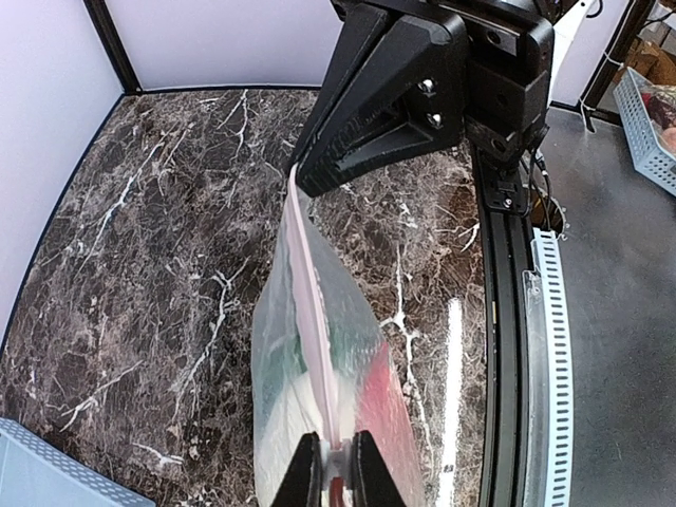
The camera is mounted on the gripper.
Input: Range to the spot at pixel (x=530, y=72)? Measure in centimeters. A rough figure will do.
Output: around 11 centimeters
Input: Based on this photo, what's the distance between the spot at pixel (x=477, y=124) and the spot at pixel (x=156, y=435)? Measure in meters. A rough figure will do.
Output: around 0.44 meters
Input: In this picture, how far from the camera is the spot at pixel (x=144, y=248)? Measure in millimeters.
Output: around 478 millimeters
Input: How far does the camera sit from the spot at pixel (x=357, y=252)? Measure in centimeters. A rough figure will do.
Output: around 47 centimeters
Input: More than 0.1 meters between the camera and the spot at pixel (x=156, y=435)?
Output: yes
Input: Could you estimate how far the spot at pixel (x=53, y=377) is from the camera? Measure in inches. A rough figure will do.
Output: around 15 inches
